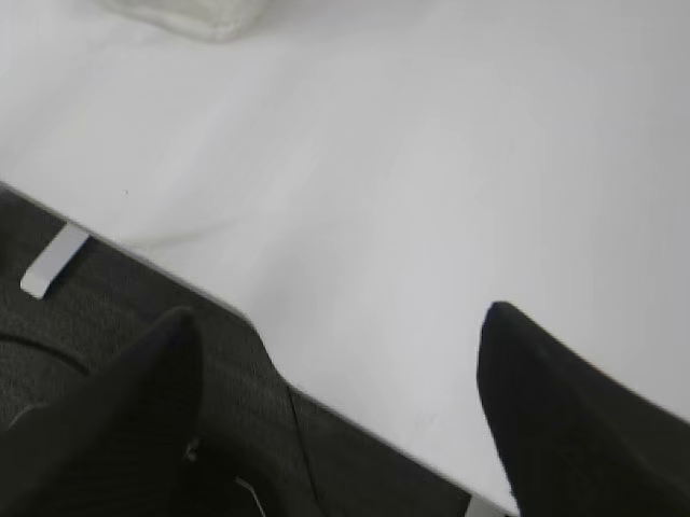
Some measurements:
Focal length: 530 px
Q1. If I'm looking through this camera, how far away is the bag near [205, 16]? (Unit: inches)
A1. roughly 17.5 in

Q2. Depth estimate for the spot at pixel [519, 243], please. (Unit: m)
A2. roughly 0.351 m

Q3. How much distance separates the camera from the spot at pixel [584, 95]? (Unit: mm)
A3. roughly 396 mm

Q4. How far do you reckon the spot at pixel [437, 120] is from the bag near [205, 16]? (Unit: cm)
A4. roughly 21.5 cm

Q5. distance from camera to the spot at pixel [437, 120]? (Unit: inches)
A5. roughly 15.6 in

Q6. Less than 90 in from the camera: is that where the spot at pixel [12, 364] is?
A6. yes

